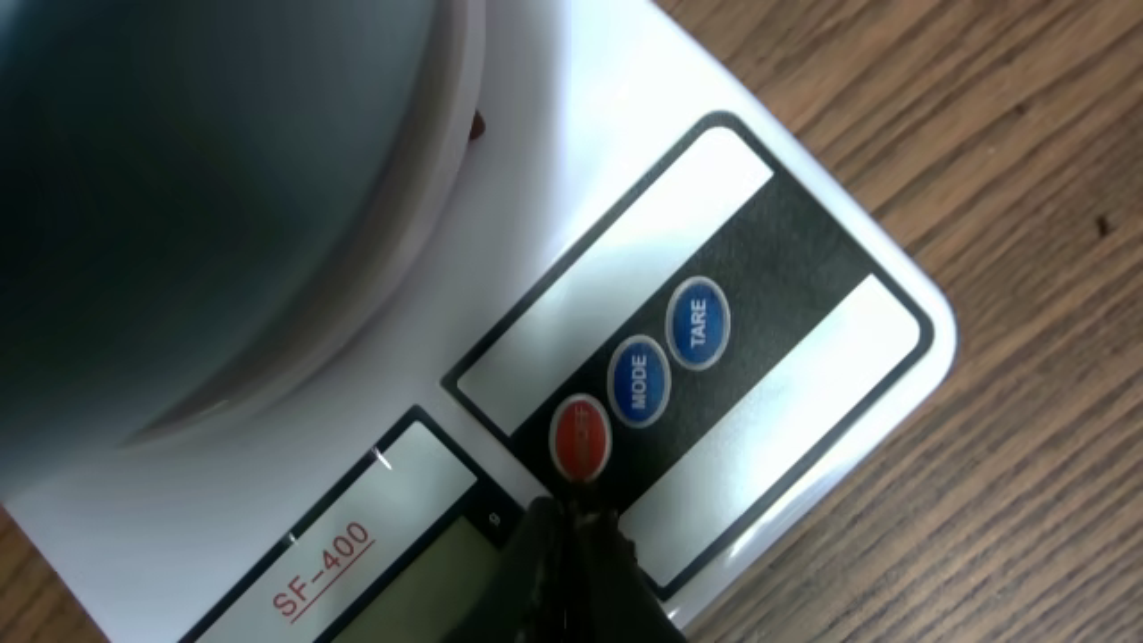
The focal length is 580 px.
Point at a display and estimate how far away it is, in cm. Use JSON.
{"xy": [411, 554], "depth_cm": 10.4}
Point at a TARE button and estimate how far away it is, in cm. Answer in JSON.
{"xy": [699, 322], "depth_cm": 10.1}
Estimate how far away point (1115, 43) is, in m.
0.113
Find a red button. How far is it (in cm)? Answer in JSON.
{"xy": [579, 438], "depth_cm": 10.2}
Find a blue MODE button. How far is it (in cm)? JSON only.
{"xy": [629, 379], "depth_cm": 10.2}
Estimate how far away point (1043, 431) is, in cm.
11.1
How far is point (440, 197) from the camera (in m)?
0.096
